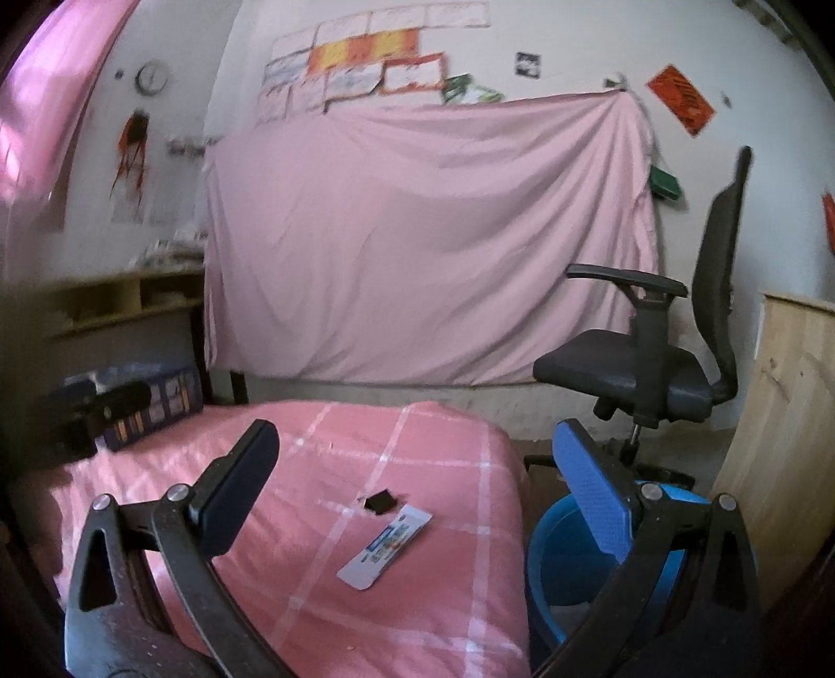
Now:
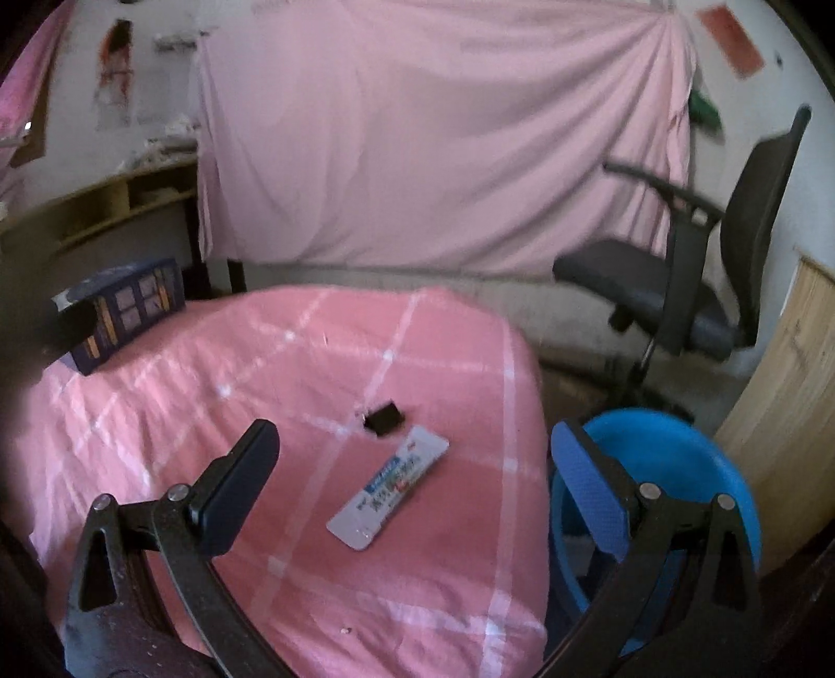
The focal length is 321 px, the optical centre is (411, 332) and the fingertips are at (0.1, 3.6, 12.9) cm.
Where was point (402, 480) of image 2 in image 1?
[395, 541]
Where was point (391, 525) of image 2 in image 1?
[387, 573]
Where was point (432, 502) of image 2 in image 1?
[419, 556]
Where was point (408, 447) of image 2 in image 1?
[399, 519]
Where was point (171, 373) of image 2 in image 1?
[198, 462]
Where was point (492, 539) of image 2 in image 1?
[469, 581]
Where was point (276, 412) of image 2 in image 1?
[293, 497]
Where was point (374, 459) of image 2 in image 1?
[373, 529]
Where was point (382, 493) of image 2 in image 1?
[379, 550]
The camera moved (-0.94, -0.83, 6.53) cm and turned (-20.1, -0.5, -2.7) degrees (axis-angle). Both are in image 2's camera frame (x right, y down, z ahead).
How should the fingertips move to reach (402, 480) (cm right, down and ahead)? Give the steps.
Same point in image 1: (395, 541)
Lens distortion: too large to triangulate
Depth ≈ 15.8 cm
Right of the camera ≈ -0.5 cm
Down from the camera ≈ 7.9 cm
Offset = (right, down, depth) - fingertips = (-0.5, 7.9, 15.8) - (0.1, 3.6, 12.9) = (-0.6, 4.3, 2.9) cm
Between the fingers? no
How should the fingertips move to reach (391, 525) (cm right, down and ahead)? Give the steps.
Same point in image 1: (387, 573)
Lens distortion: too large to triangulate
Depth ≈ 14.0 cm
Right of the camera ≈ -1.0 cm
Down from the camera ≈ 9.7 cm
Offset = (right, down, depth) - fingertips = (-1.0, 9.7, 14.0) - (0.1, 3.6, 12.9) = (-1.1, 6.1, 1.1) cm
Between the fingers? no
